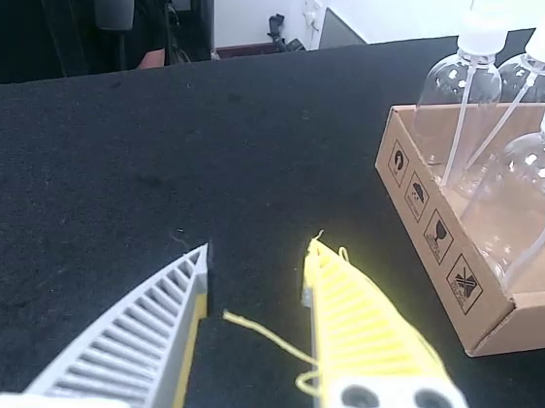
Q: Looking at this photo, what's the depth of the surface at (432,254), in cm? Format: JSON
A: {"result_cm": 25.7}
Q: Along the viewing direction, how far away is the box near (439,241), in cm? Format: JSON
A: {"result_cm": 24.4}
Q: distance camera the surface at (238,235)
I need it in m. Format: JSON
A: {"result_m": 0.286}
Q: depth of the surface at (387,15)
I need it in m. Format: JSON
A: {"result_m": 1.039}
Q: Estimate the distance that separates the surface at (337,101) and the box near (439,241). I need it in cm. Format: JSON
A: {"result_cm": 20.9}
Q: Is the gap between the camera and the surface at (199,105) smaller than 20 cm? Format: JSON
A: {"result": false}
